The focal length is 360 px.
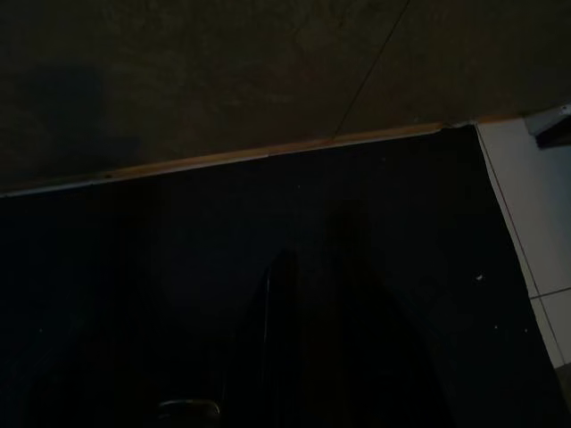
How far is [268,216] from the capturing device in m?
0.699

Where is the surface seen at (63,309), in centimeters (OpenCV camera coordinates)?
(-37.6, 17.5, 61.7)

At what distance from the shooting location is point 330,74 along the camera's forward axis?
18.80 inches

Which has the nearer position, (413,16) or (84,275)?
(413,16)

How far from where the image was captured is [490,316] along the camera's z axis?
70.4cm

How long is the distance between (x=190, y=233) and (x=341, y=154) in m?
0.339

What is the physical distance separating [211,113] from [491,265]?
615 mm

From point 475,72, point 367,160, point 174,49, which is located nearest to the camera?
point 174,49

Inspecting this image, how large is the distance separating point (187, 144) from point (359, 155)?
0.349 m

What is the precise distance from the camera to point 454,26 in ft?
1.429

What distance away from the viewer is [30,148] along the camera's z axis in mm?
519

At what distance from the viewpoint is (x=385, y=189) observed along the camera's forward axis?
0.747 m

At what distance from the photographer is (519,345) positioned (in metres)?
0.699

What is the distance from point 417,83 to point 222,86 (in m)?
0.292

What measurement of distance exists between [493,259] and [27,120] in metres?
0.821

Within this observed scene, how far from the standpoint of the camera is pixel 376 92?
551 mm

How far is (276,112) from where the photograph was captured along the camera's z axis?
0.554 meters

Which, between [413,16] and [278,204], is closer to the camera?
[413,16]

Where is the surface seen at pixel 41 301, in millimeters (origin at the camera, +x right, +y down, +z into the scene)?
(-413, 161, 616)

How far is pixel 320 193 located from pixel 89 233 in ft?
1.419

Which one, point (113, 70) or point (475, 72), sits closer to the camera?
point (113, 70)

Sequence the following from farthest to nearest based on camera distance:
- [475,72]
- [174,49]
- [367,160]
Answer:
[367,160] → [475,72] → [174,49]

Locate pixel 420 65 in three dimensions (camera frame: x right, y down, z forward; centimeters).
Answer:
(18.4, -19.3, 50.2)
